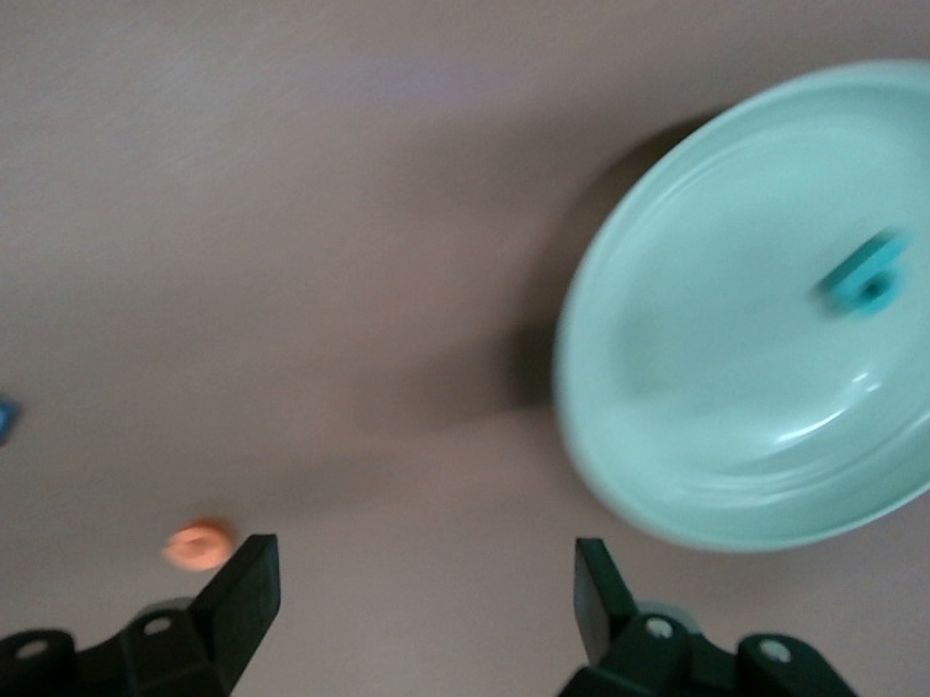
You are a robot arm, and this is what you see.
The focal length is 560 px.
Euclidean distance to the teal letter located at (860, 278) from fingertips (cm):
19.9
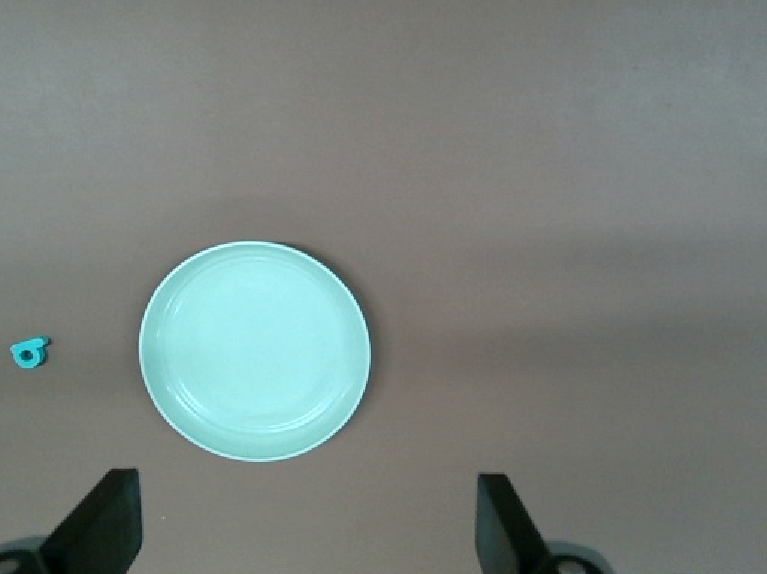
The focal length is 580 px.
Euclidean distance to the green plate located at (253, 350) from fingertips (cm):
36.0
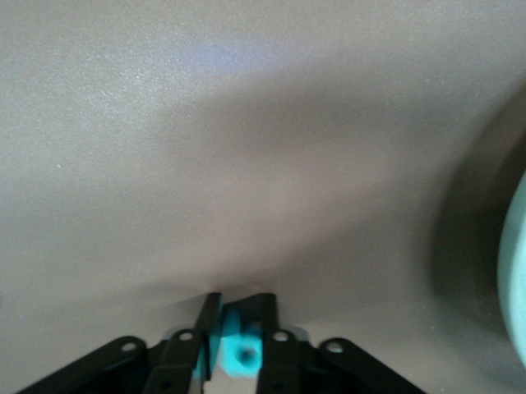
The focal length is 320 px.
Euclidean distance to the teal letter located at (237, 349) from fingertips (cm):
2.2
